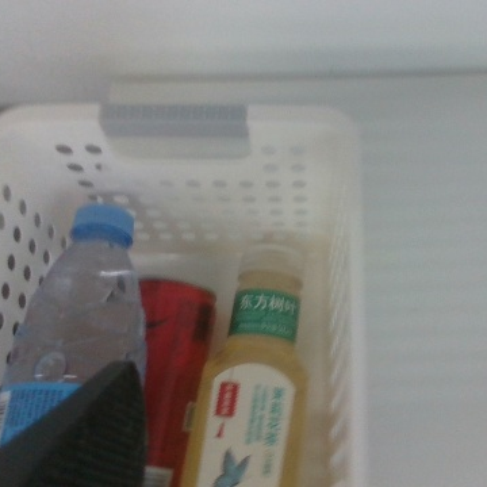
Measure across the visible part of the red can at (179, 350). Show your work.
Physical span ≈ 9.9 cm
Opposite edges: (176, 282), (184, 453)
Span in pixels = √((184 − 176)² + (453 − 282)²) = 171 px
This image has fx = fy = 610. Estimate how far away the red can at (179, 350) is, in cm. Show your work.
Distance from the camera = focal length × physical span / span in pixels = 610 × 9.9 / 171 = 35.3 cm
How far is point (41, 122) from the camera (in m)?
0.318
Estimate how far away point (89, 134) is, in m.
0.326
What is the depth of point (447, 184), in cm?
45.1
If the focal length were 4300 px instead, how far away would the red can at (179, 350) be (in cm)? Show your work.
Distance from the camera = focal length × physical span / span in pixels = 4300 × 9.9 / 171 = 248.9 cm
